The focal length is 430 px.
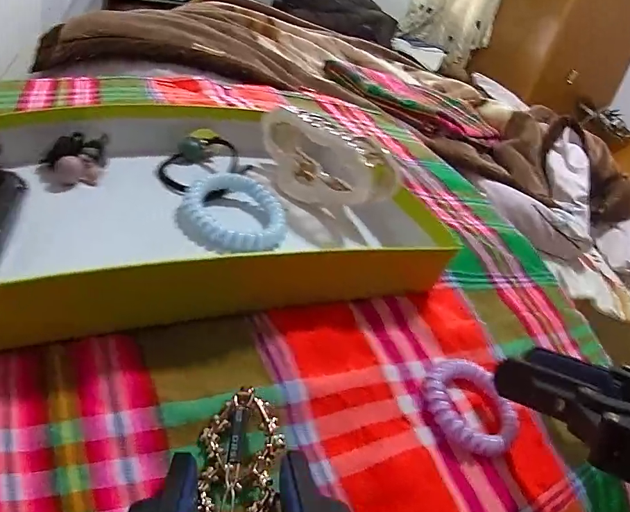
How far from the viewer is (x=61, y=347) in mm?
126

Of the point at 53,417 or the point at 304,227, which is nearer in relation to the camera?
the point at 53,417

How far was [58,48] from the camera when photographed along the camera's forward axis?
0.41 metres

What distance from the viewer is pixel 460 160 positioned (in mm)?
651

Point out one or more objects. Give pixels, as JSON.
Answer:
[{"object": "gold chain hair clip", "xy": [241, 468]}]

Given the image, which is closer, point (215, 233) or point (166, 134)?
point (215, 233)

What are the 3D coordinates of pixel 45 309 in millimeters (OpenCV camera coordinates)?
(-83, 13, 113)

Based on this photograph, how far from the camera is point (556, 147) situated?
93.4 cm

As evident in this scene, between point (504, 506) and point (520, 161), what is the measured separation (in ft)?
2.76

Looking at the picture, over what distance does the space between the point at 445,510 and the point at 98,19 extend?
0.62m

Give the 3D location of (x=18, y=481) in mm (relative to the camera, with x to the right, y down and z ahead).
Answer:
(-84, 61, 87)

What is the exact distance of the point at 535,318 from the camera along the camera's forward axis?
0.900 ft

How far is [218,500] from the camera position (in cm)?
10.8

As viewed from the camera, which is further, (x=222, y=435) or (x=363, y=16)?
(x=363, y=16)

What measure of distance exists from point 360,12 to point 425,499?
8.149 ft

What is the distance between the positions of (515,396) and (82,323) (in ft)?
0.59

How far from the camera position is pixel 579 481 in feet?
0.56

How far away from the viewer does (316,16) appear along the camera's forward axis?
2049mm
